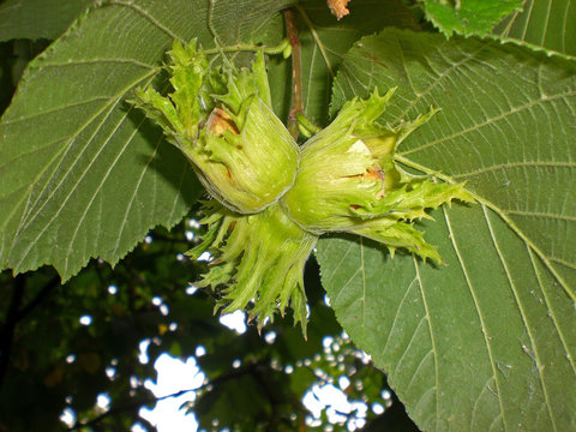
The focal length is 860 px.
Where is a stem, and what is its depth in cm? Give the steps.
Pixel: (294, 72)
Edges: (291, 9), (297, 138)
Size in the image = sqrt((297 - 291)**2 + (138 - 9)**2) = 129 px
Real size ~ 2.9 cm
Distance from the camera = focal length * real size / size in the image = 860 * 2.9 / 129 = 19.3 cm
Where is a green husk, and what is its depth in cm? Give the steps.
Pixel: (365, 180)
Edges: (307, 142), (439, 257)
Size in the image = sqrt((439 - 307)**2 + (257 - 142)**2) = 175 px
Real size ~ 3.3 cm
Distance from the camera = focal length * real size / size in the image = 860 * 3.3 / 175 = 16.2 cm
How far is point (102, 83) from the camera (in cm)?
17.5
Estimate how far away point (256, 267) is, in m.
0.171
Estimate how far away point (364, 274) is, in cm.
20.5
